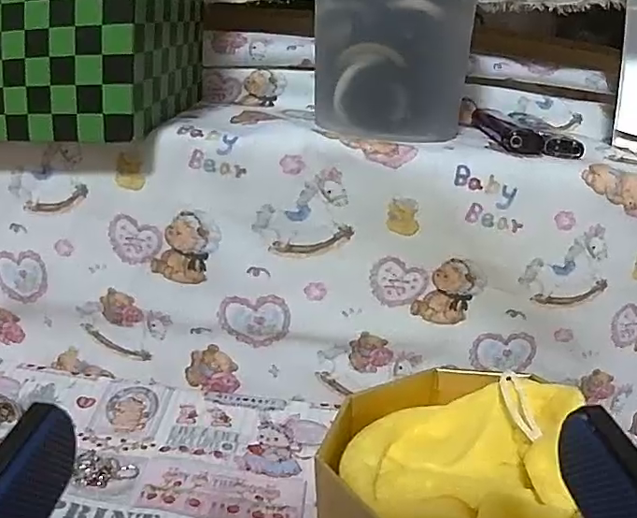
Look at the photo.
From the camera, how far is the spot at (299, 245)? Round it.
The camera is 11 inches from the spot at (299, 245).

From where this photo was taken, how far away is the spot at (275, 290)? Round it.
Somewhere near 11 inches.

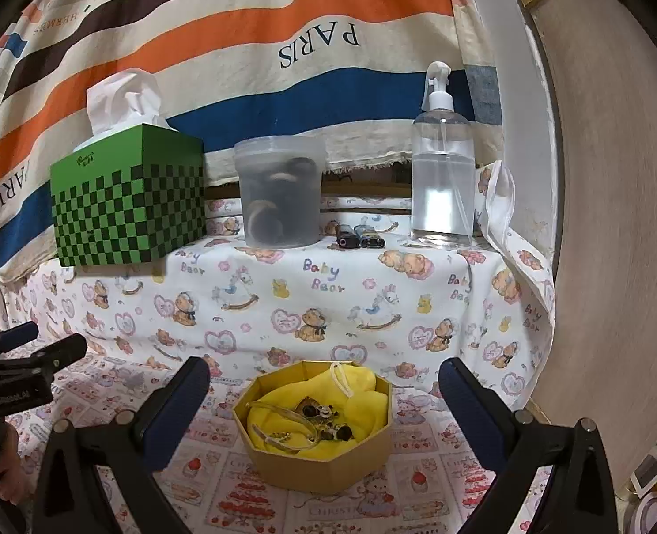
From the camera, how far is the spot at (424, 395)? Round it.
The camera is 10 inches from the spot at (424, 395).

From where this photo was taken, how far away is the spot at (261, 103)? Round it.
Somewhere near 11 inches.

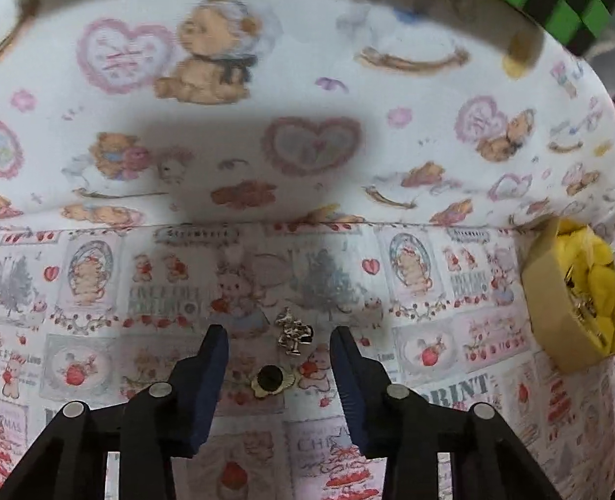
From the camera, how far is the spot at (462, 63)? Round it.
The camera is 3 inches from the spot at (462, 63).

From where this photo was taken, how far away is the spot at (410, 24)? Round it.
Somewhere near 3 inches.

